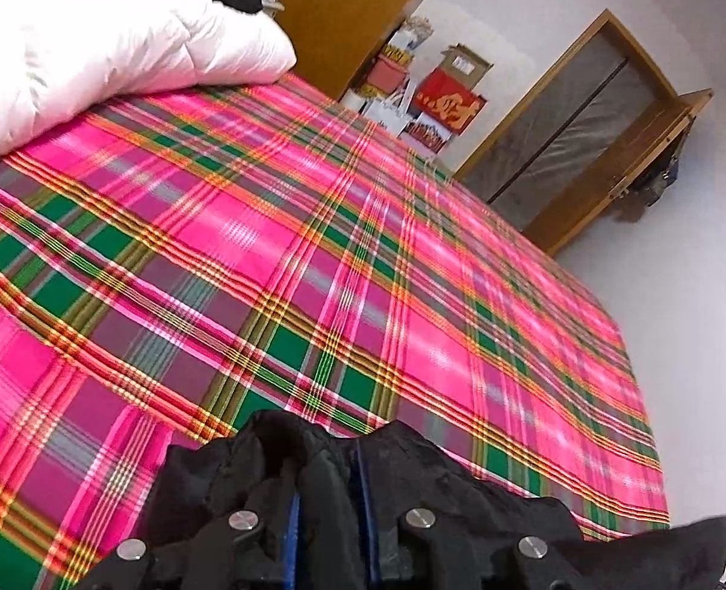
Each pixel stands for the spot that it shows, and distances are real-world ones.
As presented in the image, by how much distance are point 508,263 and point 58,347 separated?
0.881 m

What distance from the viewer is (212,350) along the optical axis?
11.01 inches

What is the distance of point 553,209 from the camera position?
2.643 metres

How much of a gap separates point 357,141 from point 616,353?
929 mm

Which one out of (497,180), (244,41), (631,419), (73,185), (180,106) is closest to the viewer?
(73,185)

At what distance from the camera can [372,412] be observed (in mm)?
333

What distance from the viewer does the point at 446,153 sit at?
2.523 metres

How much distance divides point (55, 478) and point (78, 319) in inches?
4.92

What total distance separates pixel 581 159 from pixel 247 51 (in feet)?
9.500

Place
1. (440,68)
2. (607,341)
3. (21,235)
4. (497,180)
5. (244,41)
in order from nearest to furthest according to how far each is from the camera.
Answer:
(21,235), (244,41), (607,341), (440,68), (497,180)

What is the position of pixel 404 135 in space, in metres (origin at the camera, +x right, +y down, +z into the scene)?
(0.294, -1.078, 2.321)

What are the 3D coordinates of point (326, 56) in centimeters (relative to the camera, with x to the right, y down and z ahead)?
(-16.8, -137.6, 179.9)

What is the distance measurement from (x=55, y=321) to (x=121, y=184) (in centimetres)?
19.0

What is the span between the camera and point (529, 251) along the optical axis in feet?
3.481

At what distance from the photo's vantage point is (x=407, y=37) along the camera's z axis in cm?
192.2

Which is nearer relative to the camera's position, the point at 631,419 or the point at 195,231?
the point at 195,231

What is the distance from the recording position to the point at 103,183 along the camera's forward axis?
31.8 cm

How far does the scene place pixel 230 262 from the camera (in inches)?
13.81

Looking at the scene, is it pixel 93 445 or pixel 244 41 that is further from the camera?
pixel 244 41

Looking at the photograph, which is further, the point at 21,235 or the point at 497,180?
the point at 497,180

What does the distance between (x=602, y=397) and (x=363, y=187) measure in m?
0.696

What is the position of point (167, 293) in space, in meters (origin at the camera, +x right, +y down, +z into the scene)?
(-0.167, -0.006, 0.288)

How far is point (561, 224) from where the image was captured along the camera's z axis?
2.202 meters
